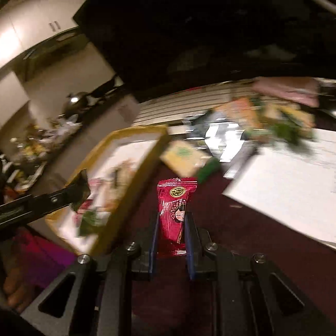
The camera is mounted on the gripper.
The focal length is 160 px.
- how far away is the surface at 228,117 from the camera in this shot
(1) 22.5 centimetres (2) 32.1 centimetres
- 1
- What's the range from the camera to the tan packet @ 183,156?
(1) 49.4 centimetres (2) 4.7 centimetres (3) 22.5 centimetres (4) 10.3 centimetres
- 3
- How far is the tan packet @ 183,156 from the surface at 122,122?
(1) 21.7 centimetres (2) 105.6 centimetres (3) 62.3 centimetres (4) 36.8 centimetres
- 2
